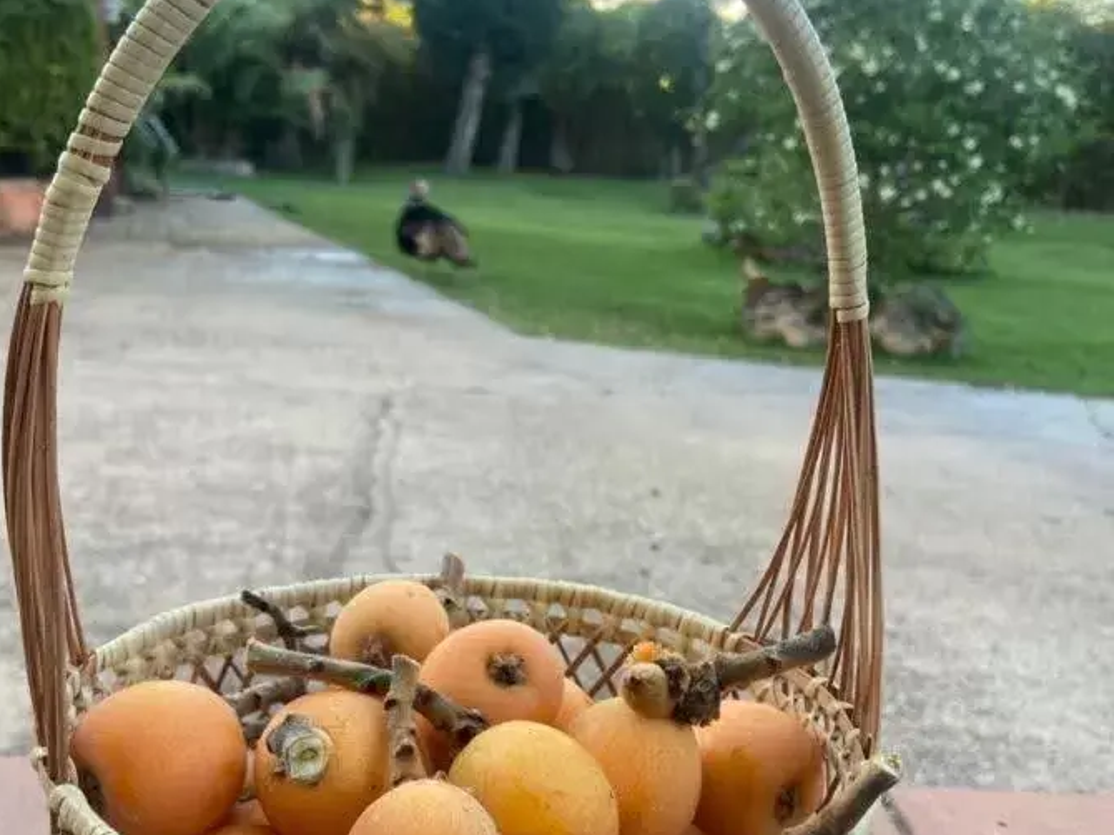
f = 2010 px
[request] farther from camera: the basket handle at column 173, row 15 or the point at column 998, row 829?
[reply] point at column 998, row 829
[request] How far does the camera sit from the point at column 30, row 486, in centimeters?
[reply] 53.5
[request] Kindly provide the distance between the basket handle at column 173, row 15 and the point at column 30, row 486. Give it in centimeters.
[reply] 12.9
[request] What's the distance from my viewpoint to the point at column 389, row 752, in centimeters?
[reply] 54.9
